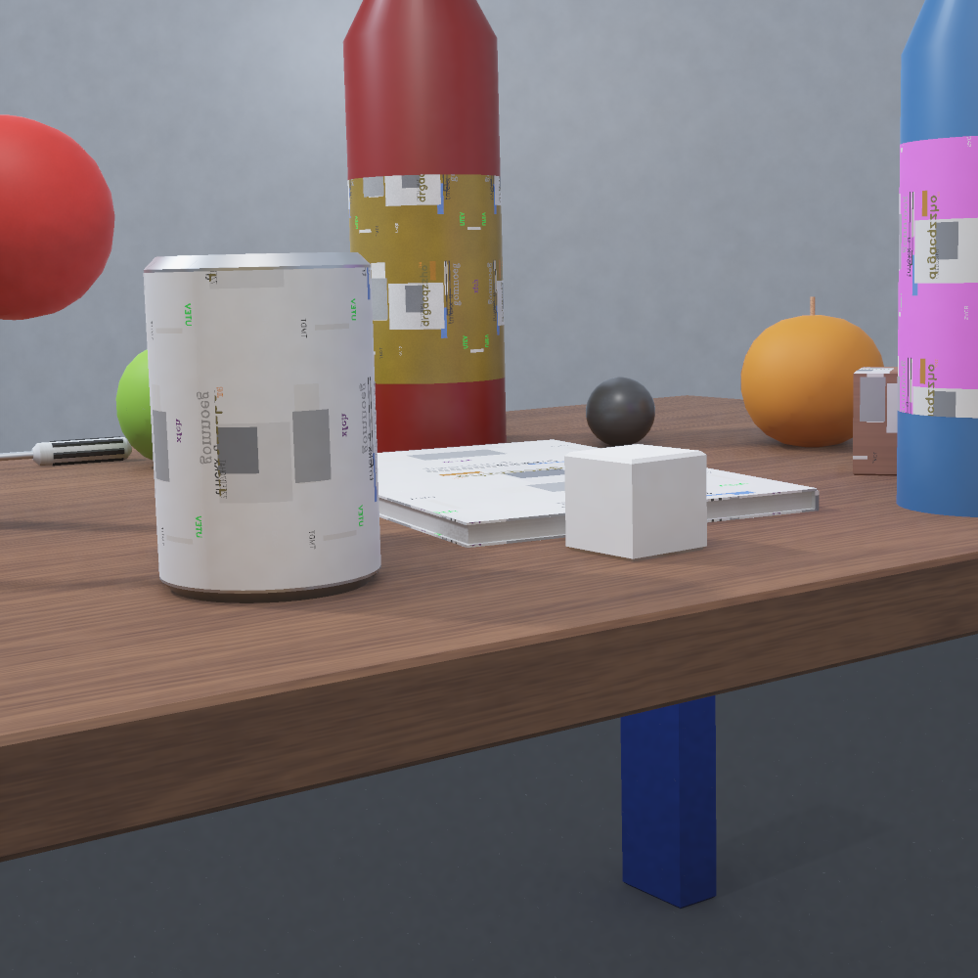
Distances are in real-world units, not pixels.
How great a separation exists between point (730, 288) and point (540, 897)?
2.19 metres

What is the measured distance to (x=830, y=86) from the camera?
391.8 centimetres

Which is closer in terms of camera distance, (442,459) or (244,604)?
(244,604)

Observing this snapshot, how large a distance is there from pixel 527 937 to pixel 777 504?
1.46 metres

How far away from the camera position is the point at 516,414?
1.15 metres

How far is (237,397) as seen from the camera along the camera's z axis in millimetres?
502

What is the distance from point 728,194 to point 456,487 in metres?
3.40

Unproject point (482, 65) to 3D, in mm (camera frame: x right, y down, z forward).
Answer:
(-4, -236, 898)

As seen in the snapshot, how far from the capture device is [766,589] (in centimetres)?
51.7

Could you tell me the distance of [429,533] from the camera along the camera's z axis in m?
0.64

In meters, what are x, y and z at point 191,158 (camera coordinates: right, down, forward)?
(-0.746, -0.827, 4.052)

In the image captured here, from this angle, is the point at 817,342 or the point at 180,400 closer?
the point at 180,400

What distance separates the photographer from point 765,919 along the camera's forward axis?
205.4 cm

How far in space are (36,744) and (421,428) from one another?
1.786ft

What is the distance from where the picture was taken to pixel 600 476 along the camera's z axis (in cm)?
57.7

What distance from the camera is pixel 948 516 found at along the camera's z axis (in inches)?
25.63

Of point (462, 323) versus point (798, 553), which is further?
point (462, 323)
